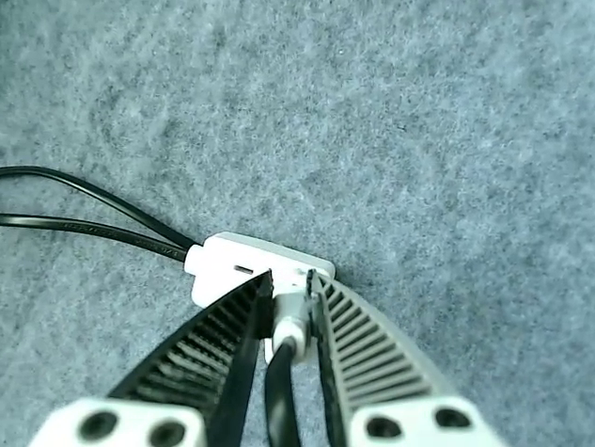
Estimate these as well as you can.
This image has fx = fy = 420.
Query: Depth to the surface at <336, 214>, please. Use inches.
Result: Its depth is about 6.6 inches.
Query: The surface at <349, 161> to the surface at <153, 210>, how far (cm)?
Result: Approximately 8.9 centimeters.
